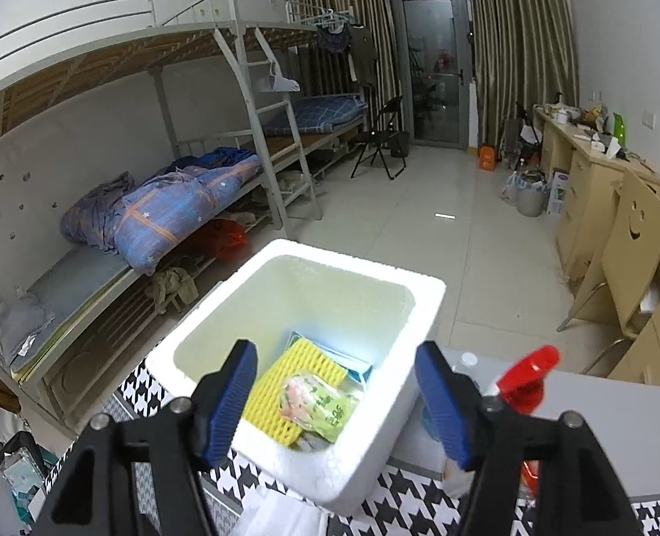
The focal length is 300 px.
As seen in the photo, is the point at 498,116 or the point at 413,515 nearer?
the point at 413,515

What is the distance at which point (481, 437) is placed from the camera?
6.3cm

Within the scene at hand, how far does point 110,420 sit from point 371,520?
0.856 feet

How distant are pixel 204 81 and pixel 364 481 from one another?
119.06 inches

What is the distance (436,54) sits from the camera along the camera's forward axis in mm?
2670

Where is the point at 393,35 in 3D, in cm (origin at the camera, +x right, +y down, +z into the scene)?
(70.6, -264.9, 260.6)

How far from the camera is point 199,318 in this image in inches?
8.84

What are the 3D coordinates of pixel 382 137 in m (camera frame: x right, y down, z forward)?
(0.514, -1.279, 2.713)

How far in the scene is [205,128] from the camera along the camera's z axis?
2.402m

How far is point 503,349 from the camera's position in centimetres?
114.4

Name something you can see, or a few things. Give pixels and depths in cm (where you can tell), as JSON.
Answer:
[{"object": "green tissue pack", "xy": [320, 406], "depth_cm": 24.0}, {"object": "yellow foam net", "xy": [266, 407]}, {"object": "open box", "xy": [423, 296], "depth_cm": 21.2}]

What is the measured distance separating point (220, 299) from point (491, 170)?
3.182m

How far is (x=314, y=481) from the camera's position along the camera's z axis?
0.120 meters

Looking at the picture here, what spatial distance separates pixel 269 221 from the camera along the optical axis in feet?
7.575

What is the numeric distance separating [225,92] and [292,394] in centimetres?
306.3

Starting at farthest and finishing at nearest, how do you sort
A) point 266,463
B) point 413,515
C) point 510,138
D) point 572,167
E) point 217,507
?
point 510,138
point 572,167
point 217,507
point 413,515
point 266,463

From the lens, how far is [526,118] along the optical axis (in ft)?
6.762

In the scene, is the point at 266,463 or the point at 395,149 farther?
the point at 395,149
